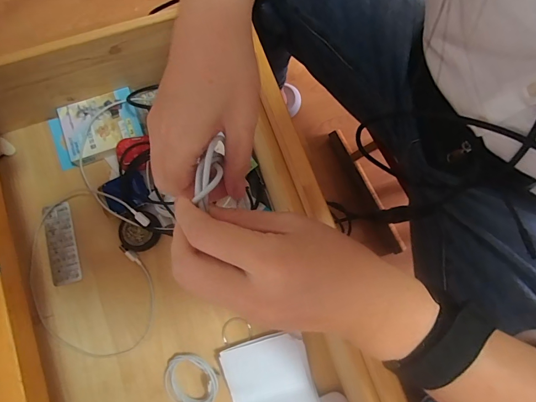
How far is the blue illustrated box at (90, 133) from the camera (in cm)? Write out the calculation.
Opposite edges: (53, 139), (140, 112)
Actual size: about 13.2 cm
Apparent size = sqrt((140 - 53)^2 + (139 - 112)^2) = 91 px
Focal length: about 340 px
Distance from the camera = focal length * actual size / apparent size = 340 * 13.2 / 91 = 49.3 cm
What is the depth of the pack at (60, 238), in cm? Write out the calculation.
Opposite edges: (55, 205), (69, 285)
Actual size: about 11.2 cm
Apparent size = sqrt((69 - 55)^2 + (285 - 205)^2) = 81 px
Distance from the camera = focal length * actual size / apparent size = 340 * 11.2 / 81 = 47.0 cm
